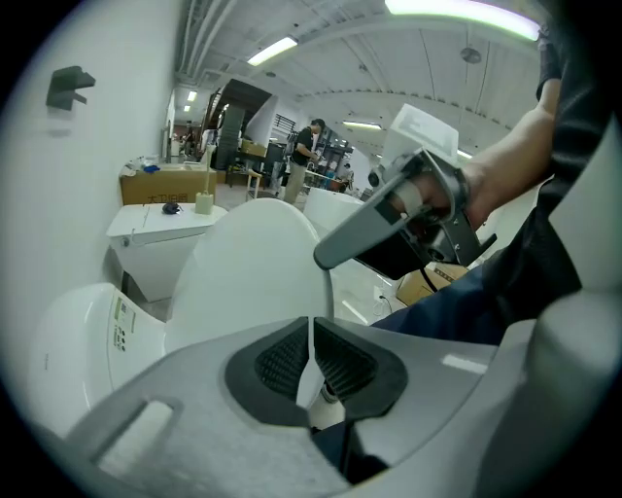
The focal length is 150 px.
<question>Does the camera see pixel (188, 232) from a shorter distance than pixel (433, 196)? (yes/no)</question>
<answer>no</answer>
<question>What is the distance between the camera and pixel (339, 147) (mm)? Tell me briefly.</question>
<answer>4896 mm or so.</answer>
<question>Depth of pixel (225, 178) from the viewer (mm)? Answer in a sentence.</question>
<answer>I'd say 3433 mm.</answer>
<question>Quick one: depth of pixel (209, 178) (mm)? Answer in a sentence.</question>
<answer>Its depth is about 1120 mm.</answer>
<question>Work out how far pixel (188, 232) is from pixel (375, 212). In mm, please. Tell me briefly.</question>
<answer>Around 859 mm.</answer>
